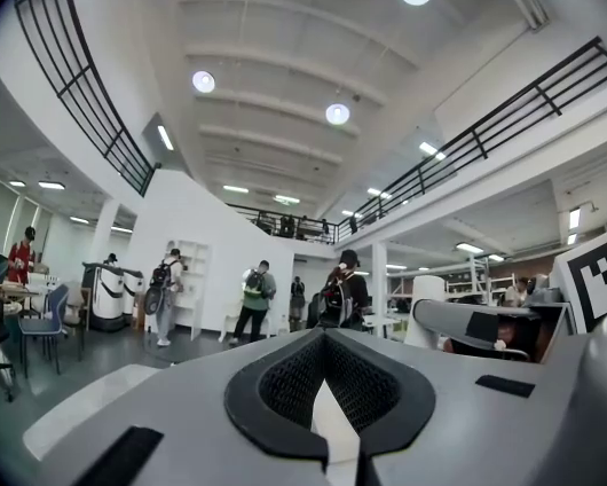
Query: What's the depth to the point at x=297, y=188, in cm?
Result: 795.0 centimeters.
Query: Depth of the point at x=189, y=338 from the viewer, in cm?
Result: 259.6 centimeters.
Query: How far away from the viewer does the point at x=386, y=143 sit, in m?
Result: 3.826 meters.
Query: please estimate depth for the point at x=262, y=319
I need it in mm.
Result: 3224 millimeters.
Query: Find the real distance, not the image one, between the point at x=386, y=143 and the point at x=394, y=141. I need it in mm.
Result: 285 millimeters.
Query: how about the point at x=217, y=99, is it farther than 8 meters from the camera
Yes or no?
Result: No.
